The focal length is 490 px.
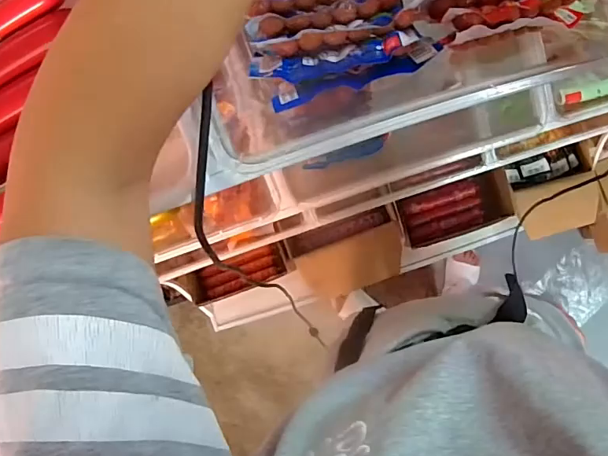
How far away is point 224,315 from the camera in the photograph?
1.025 meters

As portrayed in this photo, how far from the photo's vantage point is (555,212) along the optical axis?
0.881 metres

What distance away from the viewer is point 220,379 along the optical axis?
4.752 ft

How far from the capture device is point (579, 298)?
1281 mm

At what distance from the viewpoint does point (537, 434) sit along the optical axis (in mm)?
207

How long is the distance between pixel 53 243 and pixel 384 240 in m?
0.791

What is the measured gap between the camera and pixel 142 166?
0.184 m

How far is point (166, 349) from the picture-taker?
18.3 centimetres

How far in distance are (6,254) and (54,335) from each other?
1.46 inches

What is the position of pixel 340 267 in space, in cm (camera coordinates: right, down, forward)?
(7.2, 7.7, 93.8)

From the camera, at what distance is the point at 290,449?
0.818ft

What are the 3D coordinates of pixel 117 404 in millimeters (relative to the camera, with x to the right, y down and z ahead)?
(-69, 64, 160)

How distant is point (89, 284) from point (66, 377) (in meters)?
0.035

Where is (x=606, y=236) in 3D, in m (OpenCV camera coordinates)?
(0.747, 0.019, 1.031)

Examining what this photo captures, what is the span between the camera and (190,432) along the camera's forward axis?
19.1 centimetres
